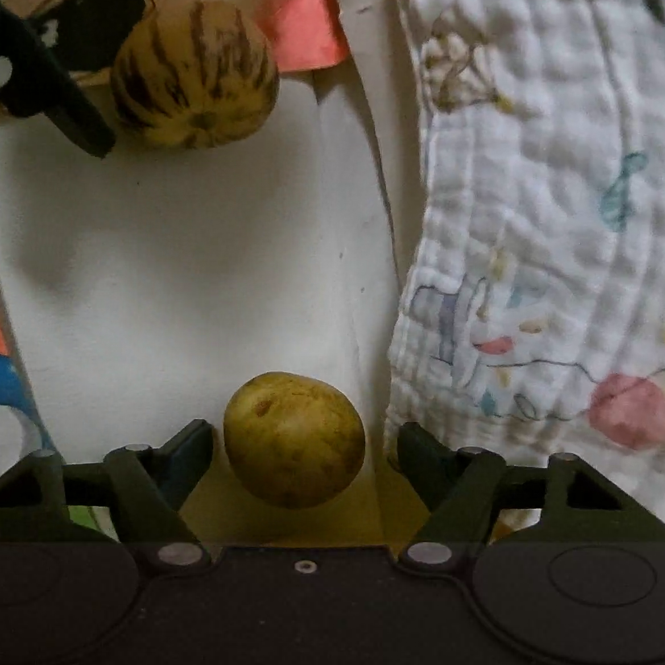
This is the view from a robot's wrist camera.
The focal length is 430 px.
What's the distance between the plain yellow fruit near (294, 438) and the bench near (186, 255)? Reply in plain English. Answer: Estimated: 7.5 centimeters.
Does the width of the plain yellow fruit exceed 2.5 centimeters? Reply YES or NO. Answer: YES
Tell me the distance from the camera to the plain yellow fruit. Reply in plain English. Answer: The camera is 13.7 centimeters from the plain yellow fruit.
